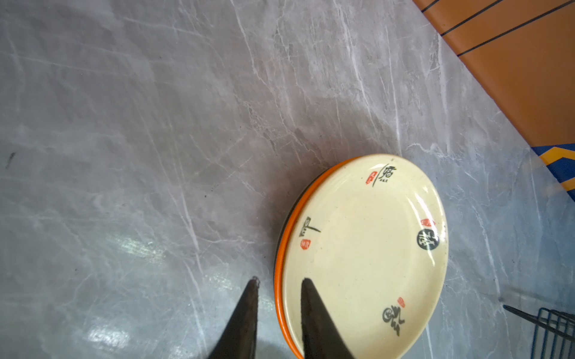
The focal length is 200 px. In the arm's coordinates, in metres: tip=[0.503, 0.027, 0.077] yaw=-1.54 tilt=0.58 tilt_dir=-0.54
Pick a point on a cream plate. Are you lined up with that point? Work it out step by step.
Cream plate: pixel (368, 243)
Spot straight below the gripper: (251, 249)
Gap right in the image ~ 0.092 m
Gap up in the image ~ 0.000 m
Image right, in the arm's axes = (cos(yaw), sin(yaw)) = (cos(-1.54), sin(-1.54)) = (0.031, -1.000)
Image up, in the arm's axes = (-sin(yaw), cos(yaw)) = (1.000, 0.031)
Move = gap right * image right + gap up * image up = 0.092 * (0.031, -1.000) + 0.000 * (1.000, 0.031) = (0.003, -0.092) m
Target = tip + move = (0.503, 0.027) + (0.003, -0.092) = (0.506, -0.065) m
Length of the move = sqrt(0.003**2 + (-0.092)**2) = 0.092 m
Lined up (within 0.02 m)? 0.092 >= 0.02, so no
